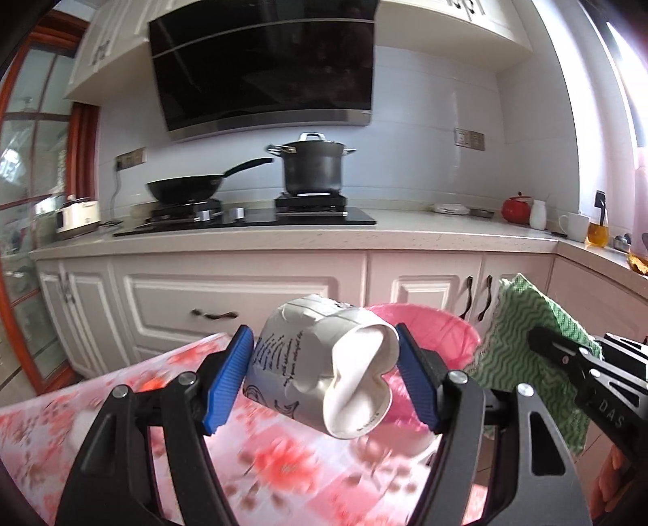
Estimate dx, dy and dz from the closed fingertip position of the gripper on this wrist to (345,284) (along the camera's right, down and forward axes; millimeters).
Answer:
(51, 6, 425)

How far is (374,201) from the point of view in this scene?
3.458 ft

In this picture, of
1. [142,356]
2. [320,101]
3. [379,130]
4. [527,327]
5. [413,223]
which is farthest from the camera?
[379,130]

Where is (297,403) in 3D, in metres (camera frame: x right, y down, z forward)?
(-0.010, 0.052, 0.085)

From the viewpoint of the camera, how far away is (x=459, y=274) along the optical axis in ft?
1.778

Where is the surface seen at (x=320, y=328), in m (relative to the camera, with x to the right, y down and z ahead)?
(-0.001, 0.024, 0.095)

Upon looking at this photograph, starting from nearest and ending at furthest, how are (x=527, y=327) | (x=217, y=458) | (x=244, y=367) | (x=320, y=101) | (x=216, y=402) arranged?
(x=216, y=402) → (x=244, y=367) → (x=527, y=327) → (x=217, y=458) → (x=320, y=101)

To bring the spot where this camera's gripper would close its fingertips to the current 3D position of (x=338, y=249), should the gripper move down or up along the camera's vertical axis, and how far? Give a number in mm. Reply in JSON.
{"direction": "up", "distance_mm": 69}

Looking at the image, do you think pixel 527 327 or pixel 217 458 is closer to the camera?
pixel 527 327

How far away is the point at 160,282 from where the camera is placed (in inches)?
22.66

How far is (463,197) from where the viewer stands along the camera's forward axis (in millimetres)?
1026

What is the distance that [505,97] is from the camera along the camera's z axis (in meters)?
0.796

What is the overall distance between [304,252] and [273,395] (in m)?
0.448

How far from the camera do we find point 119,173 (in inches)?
40.05

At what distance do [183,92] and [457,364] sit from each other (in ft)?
4.167

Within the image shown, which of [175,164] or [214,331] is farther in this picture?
[175,164]

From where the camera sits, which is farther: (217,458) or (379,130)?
(379,130)

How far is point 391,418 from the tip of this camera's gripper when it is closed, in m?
0.221

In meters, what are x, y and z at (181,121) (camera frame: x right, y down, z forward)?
(-0.619, -0.637, 0.831)

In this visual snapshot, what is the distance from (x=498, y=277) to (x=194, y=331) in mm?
838

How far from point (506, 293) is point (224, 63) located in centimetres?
108.7

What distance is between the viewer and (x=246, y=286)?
0.570m

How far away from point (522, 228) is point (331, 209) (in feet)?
2.191

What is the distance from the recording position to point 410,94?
895mm

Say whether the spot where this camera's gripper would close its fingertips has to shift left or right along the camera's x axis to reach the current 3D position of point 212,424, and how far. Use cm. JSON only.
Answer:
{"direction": "left", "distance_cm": 3.4}

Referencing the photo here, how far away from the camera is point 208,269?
553 millimetres

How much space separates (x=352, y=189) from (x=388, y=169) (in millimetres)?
186
